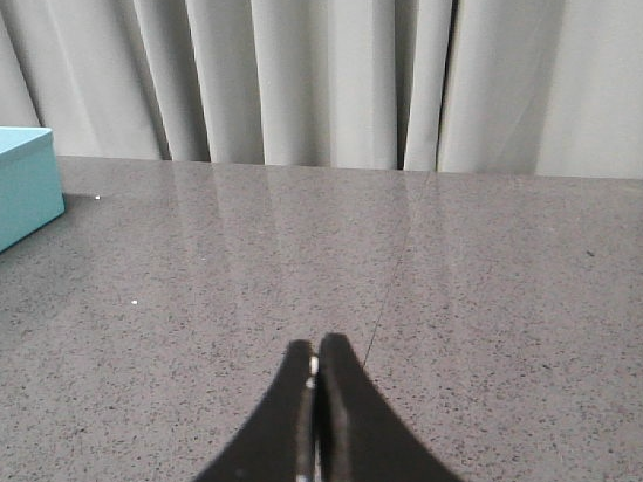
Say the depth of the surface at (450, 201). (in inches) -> 25.8in.
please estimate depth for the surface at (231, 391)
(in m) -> 0.405m.
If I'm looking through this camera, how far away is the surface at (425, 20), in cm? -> 65.5cm.
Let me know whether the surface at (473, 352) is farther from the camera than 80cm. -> No.
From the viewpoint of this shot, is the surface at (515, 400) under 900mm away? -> Yes.
